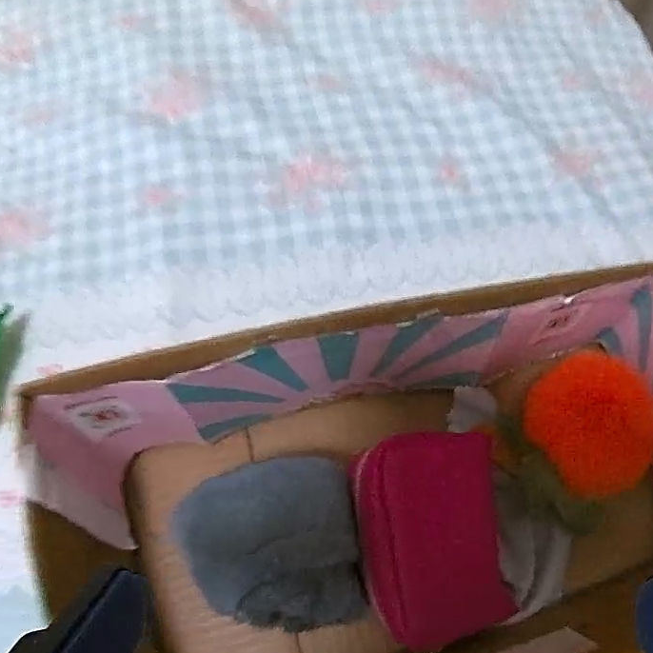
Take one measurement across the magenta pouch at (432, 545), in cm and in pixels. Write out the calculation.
Physical size: about 9.6 cm
Opposite edges: (416, 432), (447, 645)
Apparent size = sqrt((447 - 416)^2 + (645 - 432)^2) = 215 px
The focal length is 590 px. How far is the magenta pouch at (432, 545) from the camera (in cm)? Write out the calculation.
Depth = focal length * physical size / apparent size = 590 * 9.6 / 215 = 26.3 cm
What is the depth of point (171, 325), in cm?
32.8
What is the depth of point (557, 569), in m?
0.296
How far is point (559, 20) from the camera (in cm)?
44.5
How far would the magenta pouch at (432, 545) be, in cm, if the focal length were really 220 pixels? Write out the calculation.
Depth = focal length * physical size / apparent size = 220 * 9.6 / 215 = 9.8 cm
